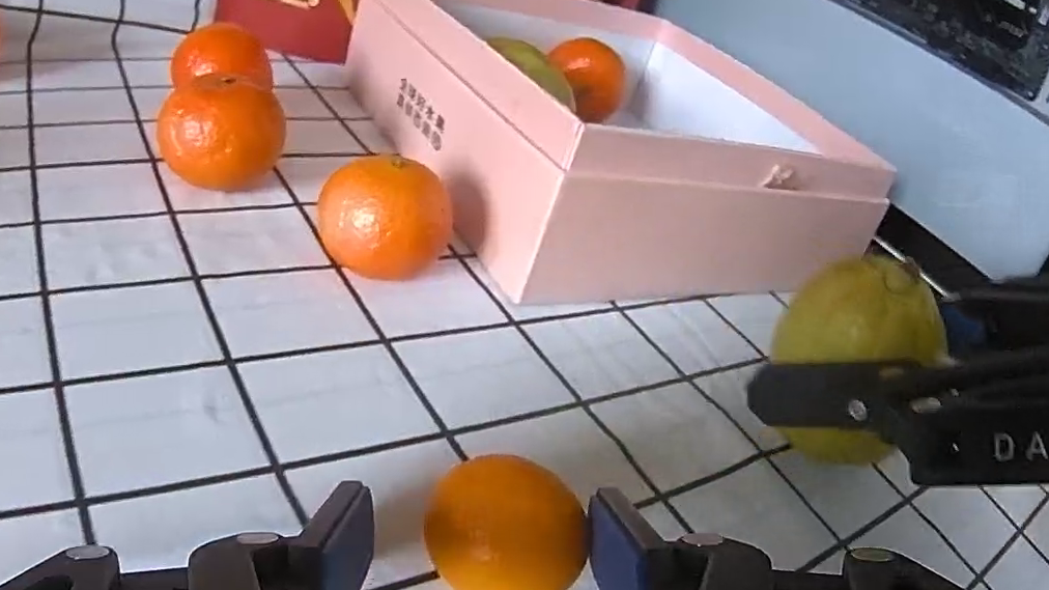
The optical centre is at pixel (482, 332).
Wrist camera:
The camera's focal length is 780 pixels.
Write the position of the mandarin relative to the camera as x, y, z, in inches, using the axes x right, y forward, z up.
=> -1.1, 9.4, 1.2
